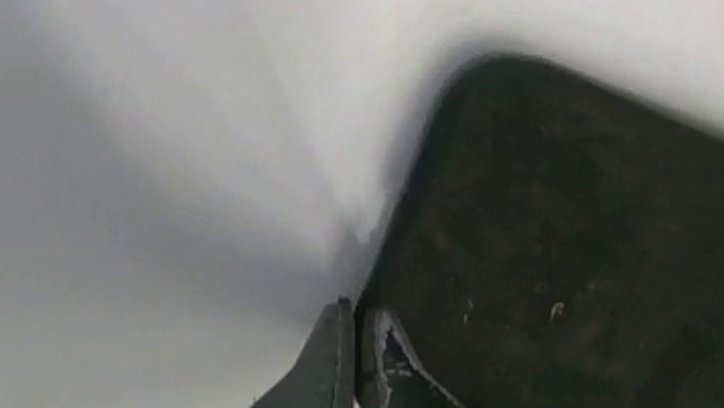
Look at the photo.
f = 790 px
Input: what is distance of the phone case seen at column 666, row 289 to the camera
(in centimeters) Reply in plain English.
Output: Around 16.6 cm.
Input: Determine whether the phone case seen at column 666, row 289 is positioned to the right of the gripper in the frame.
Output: Yes
